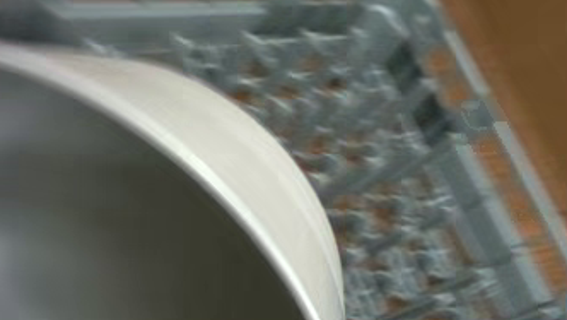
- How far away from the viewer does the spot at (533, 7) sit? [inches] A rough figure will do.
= 25
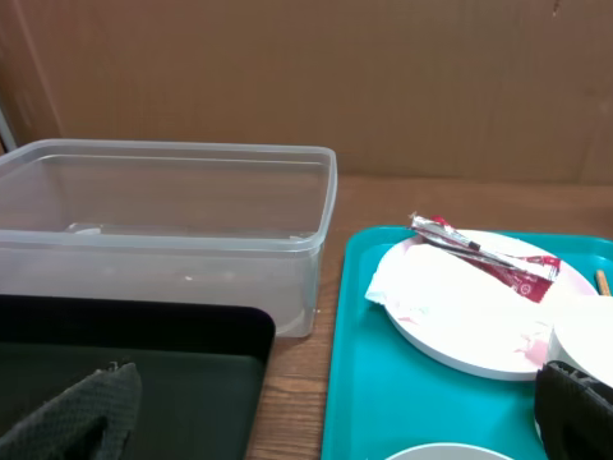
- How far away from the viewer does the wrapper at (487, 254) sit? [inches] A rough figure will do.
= 15
